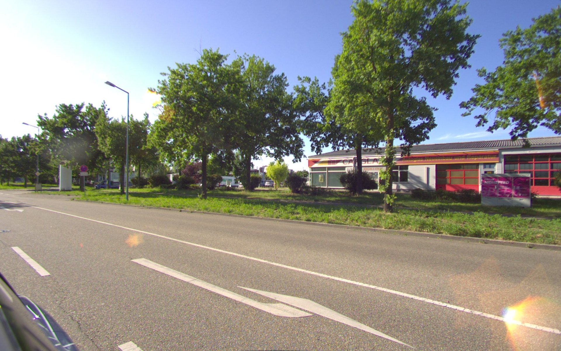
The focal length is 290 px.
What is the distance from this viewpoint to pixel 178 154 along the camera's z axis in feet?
74.1

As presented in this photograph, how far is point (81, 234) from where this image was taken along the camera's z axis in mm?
8487

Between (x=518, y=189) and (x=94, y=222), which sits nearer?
(x=94, y=222)

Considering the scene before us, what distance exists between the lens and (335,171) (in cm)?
3501

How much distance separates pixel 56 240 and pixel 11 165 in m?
69.2

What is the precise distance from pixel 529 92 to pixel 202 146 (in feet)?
56.5

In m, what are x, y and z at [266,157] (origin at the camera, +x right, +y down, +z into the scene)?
(-1.01, -1.82, 31.35)

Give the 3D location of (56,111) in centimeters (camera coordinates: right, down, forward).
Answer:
(-2475, -686, 3282)

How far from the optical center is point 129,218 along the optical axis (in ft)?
41.6

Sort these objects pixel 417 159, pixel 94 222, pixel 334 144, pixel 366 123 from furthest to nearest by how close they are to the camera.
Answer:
pixel 417 159 → pixel 334 144 → pixel 366 123 → pixel 94 222

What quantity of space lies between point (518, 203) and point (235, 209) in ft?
46.6

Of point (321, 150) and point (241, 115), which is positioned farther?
point (321, 150)

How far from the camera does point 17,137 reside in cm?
5773

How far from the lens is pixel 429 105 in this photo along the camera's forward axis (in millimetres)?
10531

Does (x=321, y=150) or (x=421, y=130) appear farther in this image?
(x=321, y=150)

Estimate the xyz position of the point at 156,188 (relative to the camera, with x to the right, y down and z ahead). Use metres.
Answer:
(-17.34, 1.92, 42.22)

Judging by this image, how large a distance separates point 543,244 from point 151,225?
11.7 metres

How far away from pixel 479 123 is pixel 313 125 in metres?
9.87

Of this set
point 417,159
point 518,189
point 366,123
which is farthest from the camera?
point 417,159

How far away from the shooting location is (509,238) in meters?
7.98

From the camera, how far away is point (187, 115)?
17.1 meters

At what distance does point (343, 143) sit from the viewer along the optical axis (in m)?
22.1

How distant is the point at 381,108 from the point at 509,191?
8.75m
